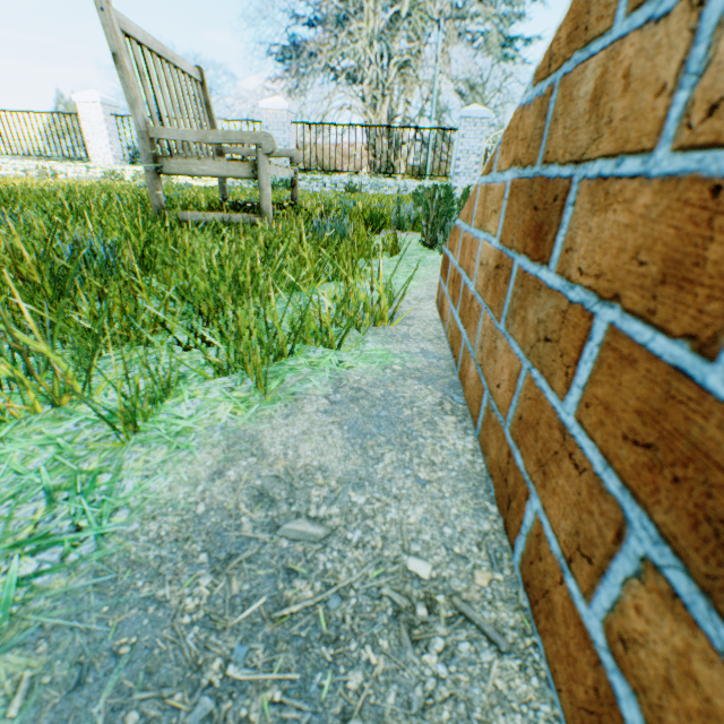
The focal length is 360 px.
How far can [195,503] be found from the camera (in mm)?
566

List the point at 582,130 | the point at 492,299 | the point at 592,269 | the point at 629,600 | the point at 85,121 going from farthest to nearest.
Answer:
the point at 85,121
the point at 492,299
the point at 582,130
the point at 592,269
the point at 629,600

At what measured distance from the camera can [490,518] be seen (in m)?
0.57

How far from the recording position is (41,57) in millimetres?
41969

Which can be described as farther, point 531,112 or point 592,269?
point 531,112

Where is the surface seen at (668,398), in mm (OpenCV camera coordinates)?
(209, 25, 247)

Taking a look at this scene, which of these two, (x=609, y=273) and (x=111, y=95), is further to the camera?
(x=111, y=95)

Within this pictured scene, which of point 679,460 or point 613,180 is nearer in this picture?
point 679,460

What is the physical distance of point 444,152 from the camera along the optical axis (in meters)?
58.5

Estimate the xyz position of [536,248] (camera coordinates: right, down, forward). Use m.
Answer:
(0.24, -0.16, 0.50)

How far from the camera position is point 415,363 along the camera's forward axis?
3.43 feet

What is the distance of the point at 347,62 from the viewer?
52.3 m

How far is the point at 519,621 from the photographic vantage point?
43 centimetres

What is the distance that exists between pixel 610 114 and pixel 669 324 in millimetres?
230

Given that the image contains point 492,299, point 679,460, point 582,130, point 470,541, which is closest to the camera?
point 679,460

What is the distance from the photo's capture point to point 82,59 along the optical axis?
43781 mm

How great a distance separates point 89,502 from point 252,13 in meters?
66.7

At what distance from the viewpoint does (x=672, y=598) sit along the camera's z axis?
230 mm

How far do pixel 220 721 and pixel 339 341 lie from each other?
0.89 metres

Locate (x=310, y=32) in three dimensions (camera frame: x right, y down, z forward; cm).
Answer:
(-702, -4498, 4938)

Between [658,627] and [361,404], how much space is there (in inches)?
25.2

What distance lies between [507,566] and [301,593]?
0.28 m

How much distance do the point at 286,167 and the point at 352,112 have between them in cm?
6374
